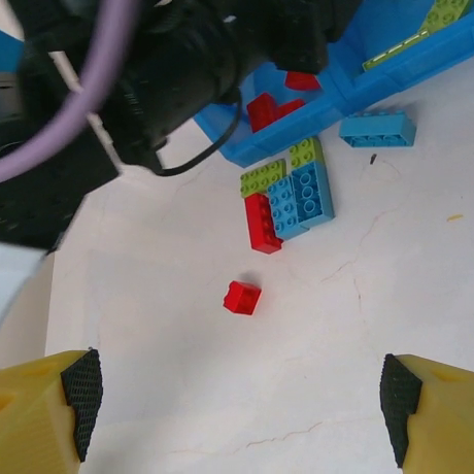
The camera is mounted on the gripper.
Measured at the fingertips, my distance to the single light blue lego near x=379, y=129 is 33.1 cm.
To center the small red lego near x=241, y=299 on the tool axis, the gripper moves 0.2 cm right and 19.6 cm down.
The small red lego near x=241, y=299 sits 34.9 cm from the gripper's fingertips.
